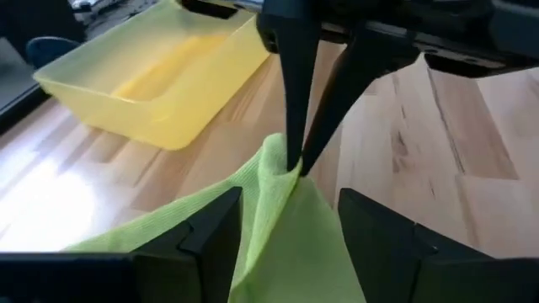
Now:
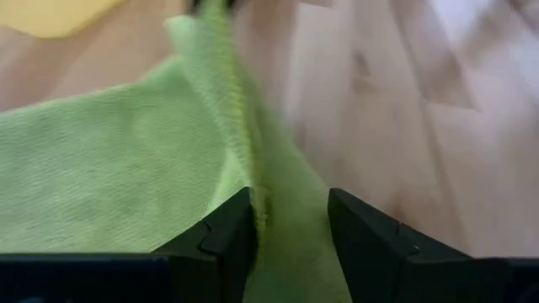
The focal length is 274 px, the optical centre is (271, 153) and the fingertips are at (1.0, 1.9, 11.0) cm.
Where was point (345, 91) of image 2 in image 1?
[386, 171]
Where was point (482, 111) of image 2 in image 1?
[519, 179]
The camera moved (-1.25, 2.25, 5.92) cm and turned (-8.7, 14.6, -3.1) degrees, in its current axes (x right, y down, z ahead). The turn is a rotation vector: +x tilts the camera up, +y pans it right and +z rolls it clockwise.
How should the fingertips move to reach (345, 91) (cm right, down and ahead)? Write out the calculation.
Same point in image 1: (386, 171)
Lens distortion: small
Corrected for the turn = (386, 171) rotated by (8.7, -14.6, 3.1) degrees = (310, 133)
Disparity in y = 133 − 91 = 42 px
Pixels from centre = 133 − 153 = -20 px
Depth = (focal length × move down − pixels from centre × move ahead) / disparity = (274 × 2.25 − (-20) × 5.92) / 42 = (616.5 − (-118.4)) / 42 = 734.9 / 42 = 17.5 cm
Right of the camera = (x − centre x) × depth / focal length = (345 − 271) × 17.5 / 274 = 4.7 cm
Down from the camera = (y − centre y) × depth / focal length = (91 − 153) × 17.5 / 274 = -4.0 cm
From the fingertips = (right, down, depth) − fingertips = (4.7, -4.0, 17.5) − (1.0, 1.9, 11.0) = (3.7, -5.9, 6.5) cm
Between the fingers? no
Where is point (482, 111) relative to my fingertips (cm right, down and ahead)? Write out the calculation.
Same point in image 1: (519, 179)
Lens distortion: small
Corrected for the turn = (519, 179) rotated by (8.7, -14.6, 3.1) degrees = (413, 146)
Disparity in x = 413 − 482 = -69 px
Pixels from centre = 413 − 271 = 142 px
Depth = (focal length × move right − pixels from centre × move ahead) / disparity = (274 × (-1.25) − 142 × 5.92) / (-69) = (-342.5 − 840.64) / (-69) = -1183.14 / (-69) = 17.1 cm
Right of the camera ≈ 13.4 cm
Down from the camera ≈ -2.7 cm
From the fingertips = (right, down, depth) − fingertips = (13.4, -2.7, 17.1) − (1.0, 1.9, 11.0) = (12.4, -4.6, 6.1) cm
Between the fingers? no
